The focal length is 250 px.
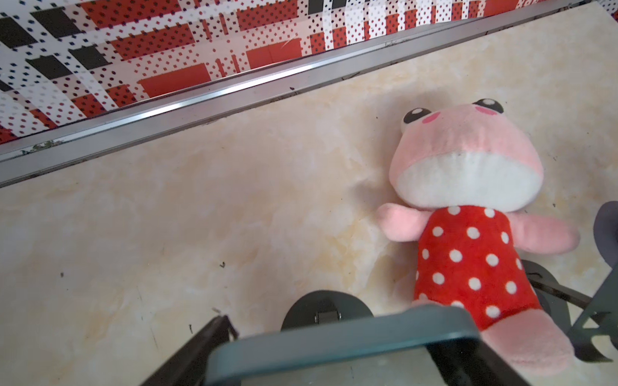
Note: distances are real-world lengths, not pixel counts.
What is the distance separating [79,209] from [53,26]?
137 millimetres

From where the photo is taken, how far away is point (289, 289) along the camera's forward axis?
0.722 feet

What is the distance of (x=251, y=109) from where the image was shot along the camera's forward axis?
10.80 inches

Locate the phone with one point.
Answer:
(339, 340)

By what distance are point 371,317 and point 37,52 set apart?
1.061 feet

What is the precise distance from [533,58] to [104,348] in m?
0.545

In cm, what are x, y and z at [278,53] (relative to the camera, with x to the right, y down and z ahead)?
(-3.6, -16.2, 31.6)

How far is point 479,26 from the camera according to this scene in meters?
0.345

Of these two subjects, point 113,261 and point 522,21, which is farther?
point 522,21

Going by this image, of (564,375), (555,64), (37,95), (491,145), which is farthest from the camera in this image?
(555,64)

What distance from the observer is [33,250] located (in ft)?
0.747

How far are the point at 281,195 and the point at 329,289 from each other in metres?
0.090

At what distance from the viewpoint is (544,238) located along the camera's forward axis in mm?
164

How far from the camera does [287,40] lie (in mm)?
309

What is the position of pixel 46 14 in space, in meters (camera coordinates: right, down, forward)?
(-0.197, -0.127, 0.211)

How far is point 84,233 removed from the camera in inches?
9.15

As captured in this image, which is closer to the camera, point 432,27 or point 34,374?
point 34,374

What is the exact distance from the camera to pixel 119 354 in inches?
8.12
